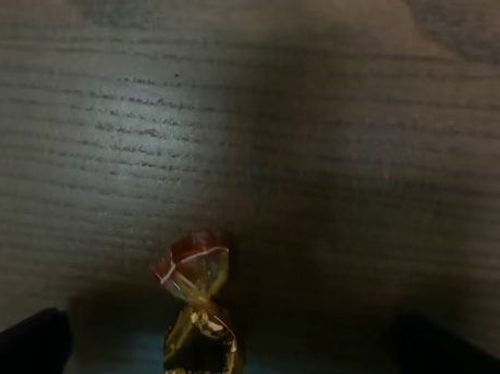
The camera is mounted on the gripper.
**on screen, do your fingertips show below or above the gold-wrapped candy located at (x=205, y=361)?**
above

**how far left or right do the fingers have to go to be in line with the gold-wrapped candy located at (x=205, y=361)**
0.7 centimetres left

